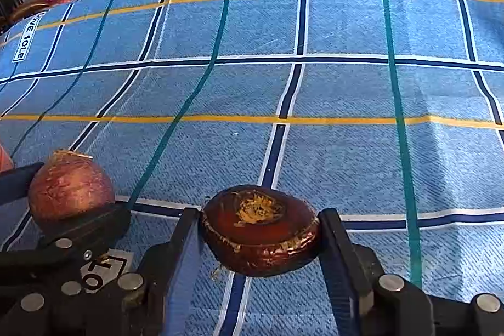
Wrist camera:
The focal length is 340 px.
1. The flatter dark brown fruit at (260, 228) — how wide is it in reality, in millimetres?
38 mm
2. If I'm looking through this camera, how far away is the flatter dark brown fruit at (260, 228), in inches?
4.1 in
